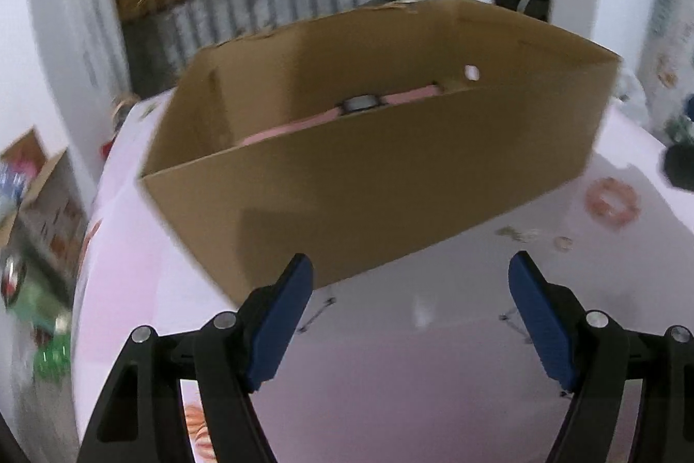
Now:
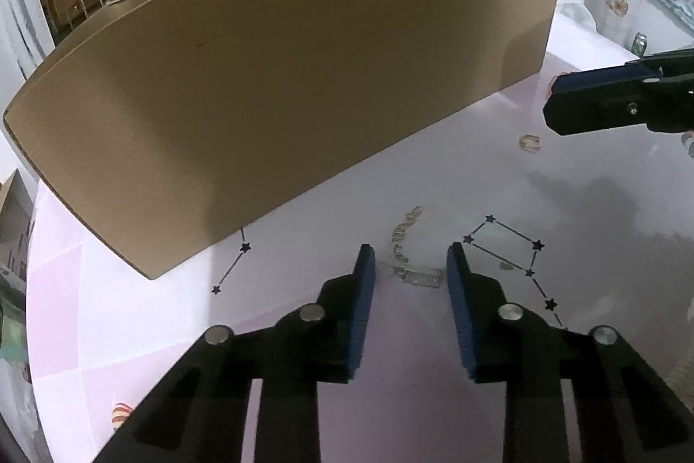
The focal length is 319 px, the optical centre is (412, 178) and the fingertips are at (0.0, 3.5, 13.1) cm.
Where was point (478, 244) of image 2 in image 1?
[510, 322]
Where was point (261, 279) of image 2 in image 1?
[342, 327]
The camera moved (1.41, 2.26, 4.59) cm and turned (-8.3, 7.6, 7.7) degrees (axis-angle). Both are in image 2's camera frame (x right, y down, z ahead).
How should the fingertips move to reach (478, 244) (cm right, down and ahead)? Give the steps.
Same point in image 1: (510, 322)
Lens distortion: too large to triangulate
Estimated depth ≈ 13.2 cm
Right of the camera = (x − centre x) × depth ÷ focal length = (478 − 412) × 13.2 ÷ 319 = 2.7 cm
Down from the camera = (y − centre y) × depth ÷ focal length = (244 − 178) × 13.2 ÷ 319 = 2.7 cm
Offset = (right, down, depth) − fingertips = (2.7, 2.7, 13.2) − (0.0, 3.5, 13.1) = (2.7, -0.8, 0.1) cm
Between the fingers? maybe
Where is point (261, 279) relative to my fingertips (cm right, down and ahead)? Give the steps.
Same point in image 1: (342, 327)
Lens distortion: too large to triangulate
Estimated depth ≈ 12.2 cm
Right of the camera ≈ -6.6 cm
Down from the camera ≈ 4.4 cm
Offset = (right, down, depth) − fingertips = (-6.6, 4.4, 12.2) − (0.0, 3.5, 13.1) = (-6.6, 0.9, -0.9) cm
Between the fingers? no
